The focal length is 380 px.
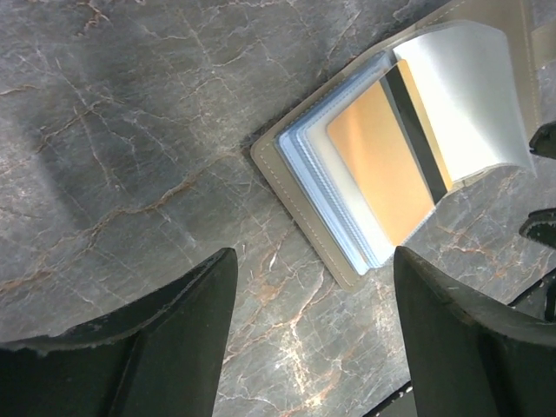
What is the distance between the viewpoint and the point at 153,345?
76 mm

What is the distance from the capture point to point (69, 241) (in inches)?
5.78

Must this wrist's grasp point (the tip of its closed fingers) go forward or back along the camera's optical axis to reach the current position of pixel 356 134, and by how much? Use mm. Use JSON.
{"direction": "forward", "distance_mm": 22}

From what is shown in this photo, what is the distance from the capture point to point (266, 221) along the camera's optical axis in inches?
7.10

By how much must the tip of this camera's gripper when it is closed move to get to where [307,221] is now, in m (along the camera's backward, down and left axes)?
(-0.034, -0.013, 0.000)

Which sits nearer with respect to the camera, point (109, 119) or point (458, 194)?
point (109, 119)

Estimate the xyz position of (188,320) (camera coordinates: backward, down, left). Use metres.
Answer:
(-0.096, 0.028, 0.022)

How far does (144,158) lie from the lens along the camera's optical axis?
0.15 metres

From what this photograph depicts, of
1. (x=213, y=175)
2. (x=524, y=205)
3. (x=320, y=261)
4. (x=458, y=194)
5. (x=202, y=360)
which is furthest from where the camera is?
(x=524, y=205)

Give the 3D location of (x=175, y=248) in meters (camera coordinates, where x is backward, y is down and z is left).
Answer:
(-0.165, 0.017, 0.043)

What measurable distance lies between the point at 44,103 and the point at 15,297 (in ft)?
0.23

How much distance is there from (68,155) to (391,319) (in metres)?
0.20

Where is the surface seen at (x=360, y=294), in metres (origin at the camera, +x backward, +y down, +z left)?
(-0.223, 0.052, -0.050)

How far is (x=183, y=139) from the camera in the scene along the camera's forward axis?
0.15m

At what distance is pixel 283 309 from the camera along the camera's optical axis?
0.20m

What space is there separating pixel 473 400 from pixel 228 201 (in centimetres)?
12.3

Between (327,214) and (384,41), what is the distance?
0.286 feet

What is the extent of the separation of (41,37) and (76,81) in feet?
0.05

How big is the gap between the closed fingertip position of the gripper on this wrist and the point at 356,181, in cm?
5.1

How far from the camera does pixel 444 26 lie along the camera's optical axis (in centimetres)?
17.4

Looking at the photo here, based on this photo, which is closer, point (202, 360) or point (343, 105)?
point (202, 360)

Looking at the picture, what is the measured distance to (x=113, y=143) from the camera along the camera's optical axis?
0.470 ft

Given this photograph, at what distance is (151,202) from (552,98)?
281mm

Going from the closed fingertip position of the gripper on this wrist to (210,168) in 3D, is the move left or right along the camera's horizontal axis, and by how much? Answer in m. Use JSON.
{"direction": "left", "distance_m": 0.042}

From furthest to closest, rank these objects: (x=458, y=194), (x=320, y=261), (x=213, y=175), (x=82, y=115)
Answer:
1. (x=458, y=194)
2. (x=320, y=261)
3. (x=213, y=175)
4. (x=82, y=115)

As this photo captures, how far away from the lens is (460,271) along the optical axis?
262 mm

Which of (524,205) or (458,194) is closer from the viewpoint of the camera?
(458,194)
